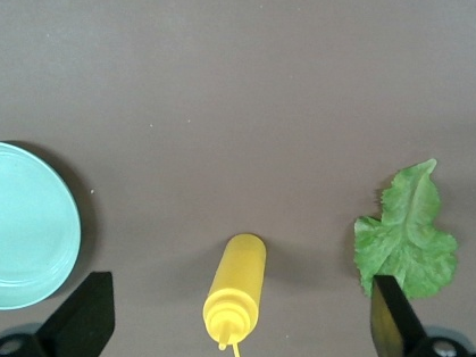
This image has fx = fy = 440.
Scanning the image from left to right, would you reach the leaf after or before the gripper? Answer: After
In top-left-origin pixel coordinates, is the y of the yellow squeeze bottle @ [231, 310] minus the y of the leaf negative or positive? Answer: Positive
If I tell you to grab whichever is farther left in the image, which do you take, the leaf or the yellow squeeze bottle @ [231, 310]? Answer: The yellow squeeze bottle
